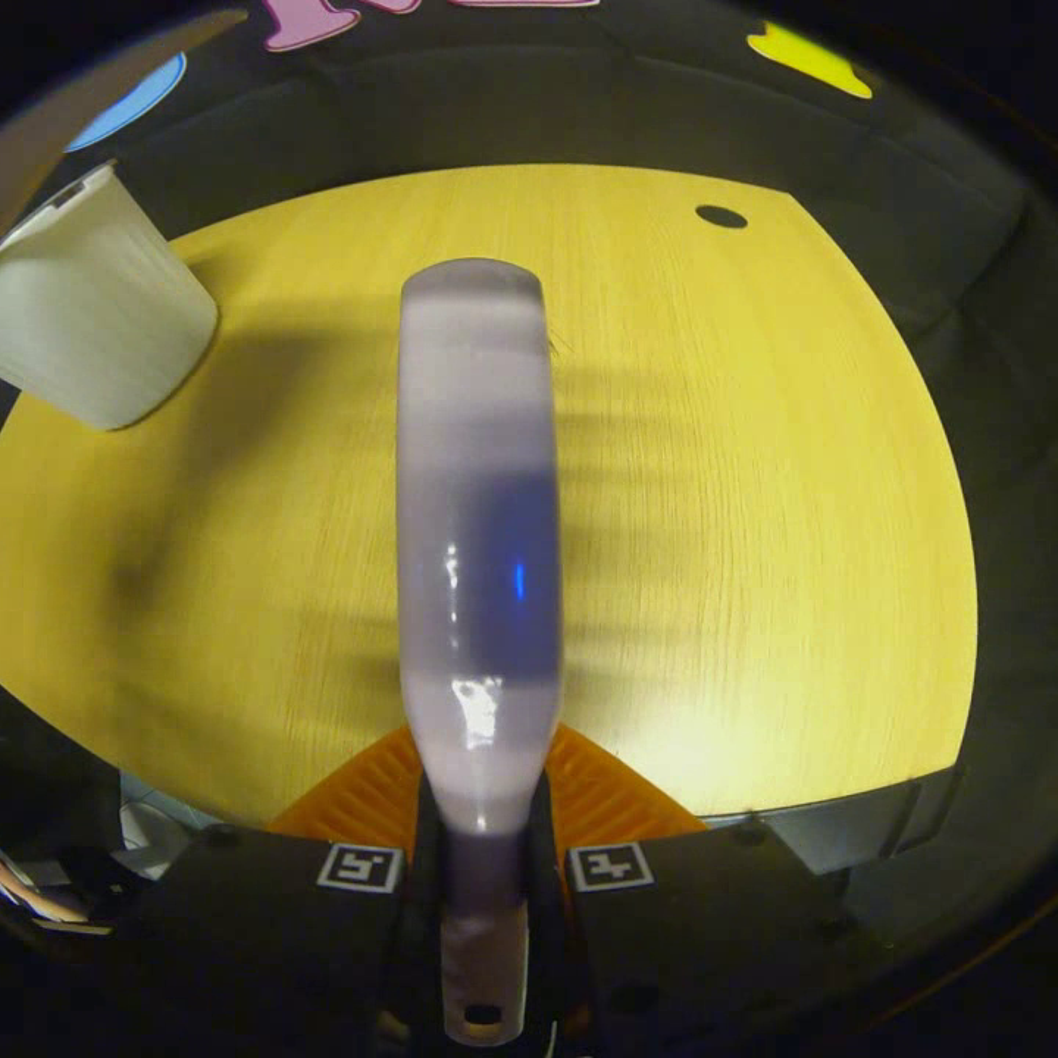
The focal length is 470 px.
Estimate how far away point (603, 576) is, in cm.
20.8
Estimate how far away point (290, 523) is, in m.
0.24
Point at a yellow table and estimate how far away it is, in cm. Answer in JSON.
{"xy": [779, 515], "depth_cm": 20.2}
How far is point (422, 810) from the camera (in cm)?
8.9
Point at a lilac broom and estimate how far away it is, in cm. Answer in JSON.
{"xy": [473, 500], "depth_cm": 9.3}
